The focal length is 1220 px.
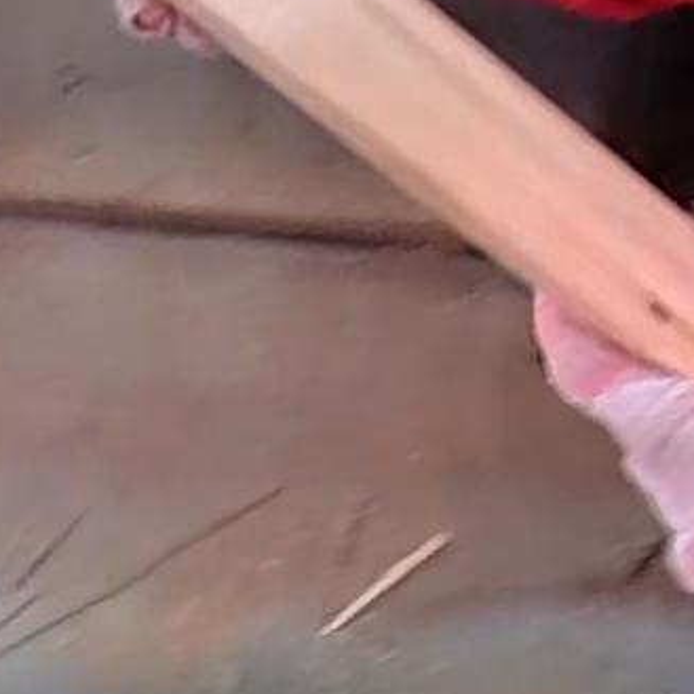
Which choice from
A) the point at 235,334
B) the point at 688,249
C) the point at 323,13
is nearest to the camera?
the point at 323,13

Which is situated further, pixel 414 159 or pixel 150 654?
pixel 150 654

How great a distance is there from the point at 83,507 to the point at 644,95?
30.35 inches

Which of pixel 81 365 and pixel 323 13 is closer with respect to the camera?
pixel 323 13

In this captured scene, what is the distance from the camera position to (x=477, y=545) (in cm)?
125.9

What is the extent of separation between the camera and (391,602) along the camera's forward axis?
4.086 feet

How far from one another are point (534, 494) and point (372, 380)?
8.33 inches

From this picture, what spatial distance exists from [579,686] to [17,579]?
57.4 cm

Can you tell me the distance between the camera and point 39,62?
56.49 inches

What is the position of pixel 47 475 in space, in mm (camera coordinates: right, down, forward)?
(-309, 133, 1305)

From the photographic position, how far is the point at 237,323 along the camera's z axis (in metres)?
1.336

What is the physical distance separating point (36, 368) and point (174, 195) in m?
0.288

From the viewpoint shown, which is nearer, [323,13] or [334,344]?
[323,13]

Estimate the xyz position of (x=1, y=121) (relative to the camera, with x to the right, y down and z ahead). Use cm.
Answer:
(-40.4, -26.6, 146.1)

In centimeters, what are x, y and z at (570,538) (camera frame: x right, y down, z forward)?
(23.1, 19.8, 124.6)

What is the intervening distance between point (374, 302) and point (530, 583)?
0.342 m

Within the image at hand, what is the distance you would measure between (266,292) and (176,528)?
26.7 cm

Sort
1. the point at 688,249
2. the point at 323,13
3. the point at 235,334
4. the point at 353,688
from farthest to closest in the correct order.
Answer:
the point at 235,334 → the point at 353,688 → the point at 688,249 → the point at 323,13

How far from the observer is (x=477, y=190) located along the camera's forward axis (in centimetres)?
36.8

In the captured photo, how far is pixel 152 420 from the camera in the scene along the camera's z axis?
4.339ft

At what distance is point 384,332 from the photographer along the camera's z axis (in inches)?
52.21

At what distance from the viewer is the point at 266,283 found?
1340mm

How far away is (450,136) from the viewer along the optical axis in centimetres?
35.9
